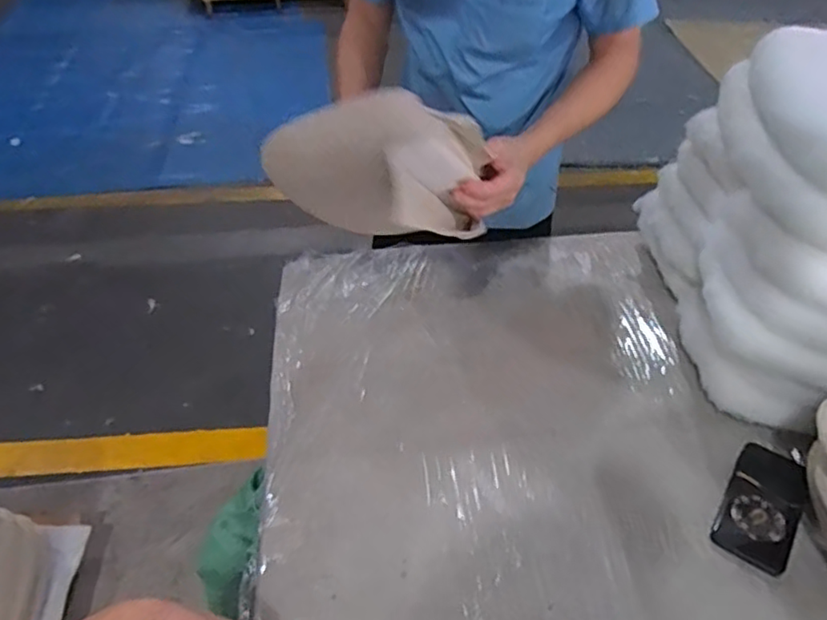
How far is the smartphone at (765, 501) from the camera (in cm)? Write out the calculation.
Edges: (783, 455), (744, 560)
Actual size across the line of sight ≈ 13.6 cm
Size in the image = sqrt((783 - 744)^2 + (560 - 455)^2) = 112 px
Focal length ≈ 620 px
Distance = focal length * actual size / size in the image = 620 * 13.6 / 112 = 75.3 cm
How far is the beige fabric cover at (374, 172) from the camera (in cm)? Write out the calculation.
Edges: (259, 150), (490, 161)
Actual size across the line of sight ≈ 26.7 cm
Size in the image = sqrt((490 - 259)^2 + (161 - 150)^2) = 231 px
Distance = focal length * actual size / size in the image = 620 * 26.7 / 231 = 71.7 cm
